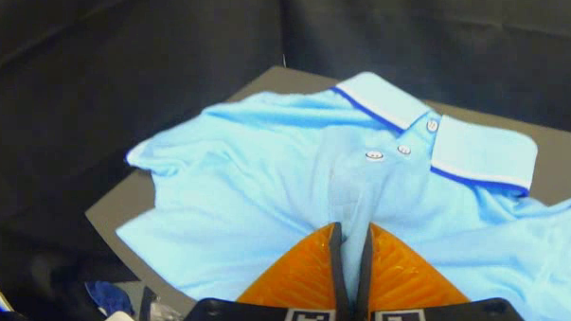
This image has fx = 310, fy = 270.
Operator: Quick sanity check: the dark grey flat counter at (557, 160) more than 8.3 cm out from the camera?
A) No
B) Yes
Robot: B
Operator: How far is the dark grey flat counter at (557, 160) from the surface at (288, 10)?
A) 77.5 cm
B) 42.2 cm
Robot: A
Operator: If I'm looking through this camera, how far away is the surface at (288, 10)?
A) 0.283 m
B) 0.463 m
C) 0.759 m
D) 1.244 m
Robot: C
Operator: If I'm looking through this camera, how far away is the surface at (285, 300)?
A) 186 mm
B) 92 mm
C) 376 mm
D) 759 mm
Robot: B
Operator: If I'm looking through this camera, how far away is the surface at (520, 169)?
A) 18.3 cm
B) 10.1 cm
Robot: A
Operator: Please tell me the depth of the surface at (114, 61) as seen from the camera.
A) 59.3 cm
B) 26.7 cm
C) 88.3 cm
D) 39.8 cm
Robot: A
